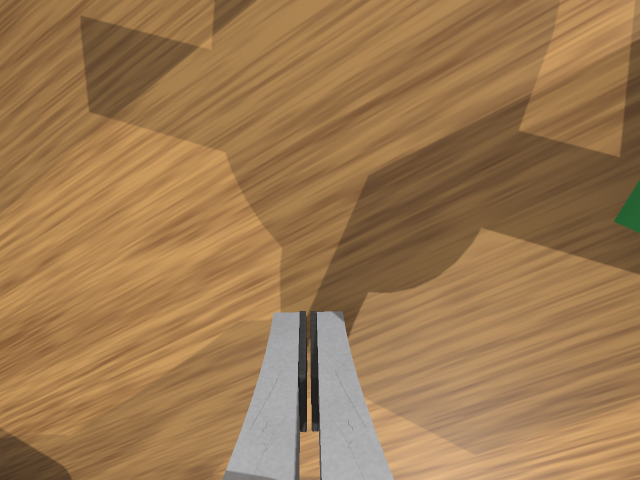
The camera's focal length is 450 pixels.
In tool coordinates, the vertical delta from the gripper's pointing axis to point 17,148 is 4.0 cm up.
Relative to the end effector, point 153,81 falls on the left.
In the gripper's forward direction, the gap from the tips to point 627,2 measures 0.6 cm.
The picture puts point 153,81 at a depth of 11.8 cm.
